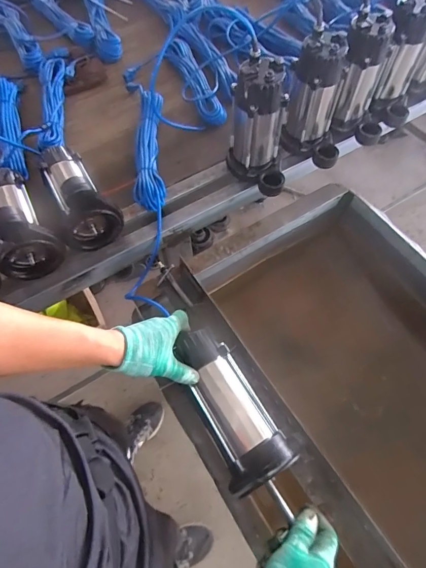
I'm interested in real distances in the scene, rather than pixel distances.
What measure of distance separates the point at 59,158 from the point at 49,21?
69.0cm

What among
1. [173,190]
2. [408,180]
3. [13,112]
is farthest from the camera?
[408,180]

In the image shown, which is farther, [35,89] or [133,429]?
[133,429]

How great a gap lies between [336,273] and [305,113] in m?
0.358

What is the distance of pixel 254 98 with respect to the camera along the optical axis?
0.664 metres

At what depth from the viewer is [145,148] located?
2.751 ft

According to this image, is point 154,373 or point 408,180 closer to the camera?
point 154,373

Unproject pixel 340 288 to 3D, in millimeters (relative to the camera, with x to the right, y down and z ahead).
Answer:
(287, 11, 819)

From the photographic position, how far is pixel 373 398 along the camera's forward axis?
0.782 metres

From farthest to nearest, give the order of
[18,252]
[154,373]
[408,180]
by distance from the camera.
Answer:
[408,180]
[18,252]
[154,373]

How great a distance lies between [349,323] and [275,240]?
252mm

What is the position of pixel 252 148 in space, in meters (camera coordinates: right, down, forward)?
(0.084, -0.287, 0.766)

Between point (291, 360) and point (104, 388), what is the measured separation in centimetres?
82.5

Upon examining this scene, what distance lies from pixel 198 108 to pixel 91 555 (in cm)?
92.0

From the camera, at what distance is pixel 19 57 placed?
102.1 centimetres

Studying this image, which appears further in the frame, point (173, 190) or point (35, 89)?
point (35, 89)

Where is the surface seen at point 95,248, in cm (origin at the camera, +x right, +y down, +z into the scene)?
(-24.7, -7.4, 75.8)

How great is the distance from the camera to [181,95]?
93.2 centimetres

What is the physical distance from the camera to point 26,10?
115.9cm

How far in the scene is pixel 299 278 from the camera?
836 millimetres

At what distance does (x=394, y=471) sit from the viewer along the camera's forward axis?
70.5cm

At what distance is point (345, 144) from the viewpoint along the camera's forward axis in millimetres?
897

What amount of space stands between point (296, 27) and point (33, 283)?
3.450ft
